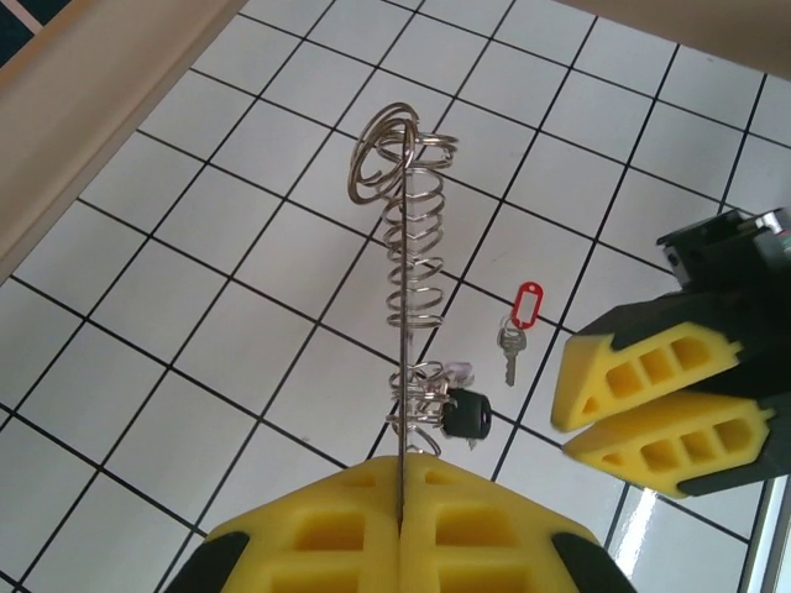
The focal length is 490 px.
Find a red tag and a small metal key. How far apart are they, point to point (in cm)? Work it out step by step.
Red tag: pixel (532, 293), depth ≈ 46.4 cm
Small metal key: pixel (512, 340), depth ≈ 44.8 cm
Gap in the image plane ≈ 4.9 cm
Depth gap = 46.4 − 44.8 = 1.6 cm
Straight-line distance = √(gap in the image plane² + depth gap²) = √(4.9² + 1.6²) = 5.2 cm
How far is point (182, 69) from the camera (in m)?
0.573
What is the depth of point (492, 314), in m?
0.458
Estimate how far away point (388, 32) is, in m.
0.587
